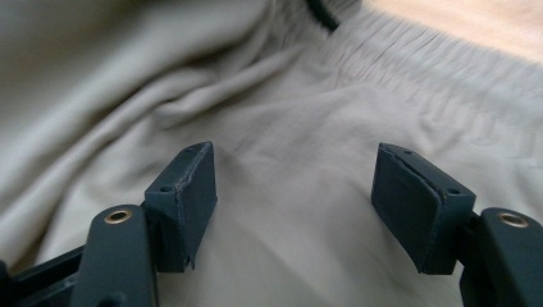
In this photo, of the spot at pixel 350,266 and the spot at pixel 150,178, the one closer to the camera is the spot at pixel 350,266.
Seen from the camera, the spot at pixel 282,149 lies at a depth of 12.1 centimetres.
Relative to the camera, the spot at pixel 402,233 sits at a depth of 8.0 centimetres.
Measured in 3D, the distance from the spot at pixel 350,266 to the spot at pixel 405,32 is 15.2 centimetres.
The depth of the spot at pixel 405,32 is 17.4 centimetres.
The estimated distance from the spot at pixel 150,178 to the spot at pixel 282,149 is 5.6 centimetres.
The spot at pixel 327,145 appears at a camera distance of 12.2 centimetres.
